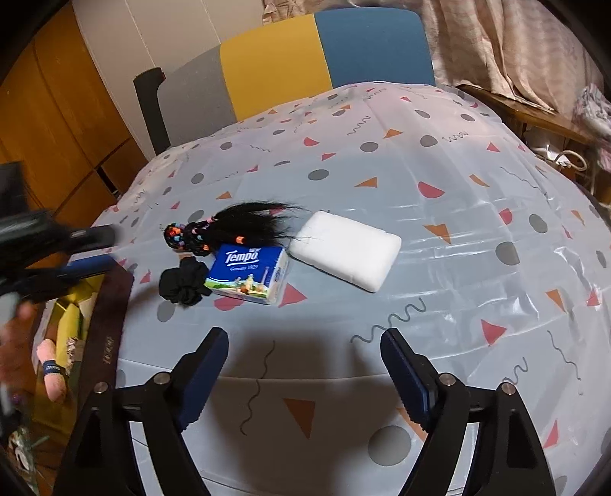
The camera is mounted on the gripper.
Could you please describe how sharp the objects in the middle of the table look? Fairly sharp and clear
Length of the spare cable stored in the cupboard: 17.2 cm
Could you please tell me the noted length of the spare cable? The spare cable is noted as 17.2 cm long.
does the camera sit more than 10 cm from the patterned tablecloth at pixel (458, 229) yes
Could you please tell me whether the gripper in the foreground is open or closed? The gripper is open, with its two jaws apart.
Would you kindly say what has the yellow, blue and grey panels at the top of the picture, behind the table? It looks like the backrest of a chair or seat.
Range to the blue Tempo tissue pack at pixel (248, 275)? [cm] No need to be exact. 21 cm
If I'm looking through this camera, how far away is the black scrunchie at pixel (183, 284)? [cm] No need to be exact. 21 cm
